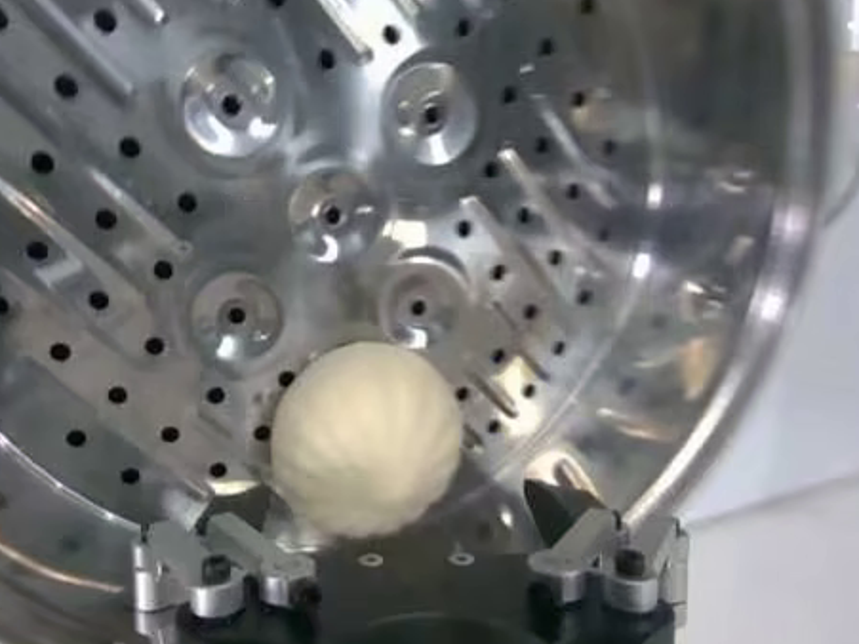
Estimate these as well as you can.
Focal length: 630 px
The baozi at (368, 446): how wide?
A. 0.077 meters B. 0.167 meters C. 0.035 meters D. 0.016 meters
A.
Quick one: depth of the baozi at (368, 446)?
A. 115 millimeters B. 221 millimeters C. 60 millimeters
B.
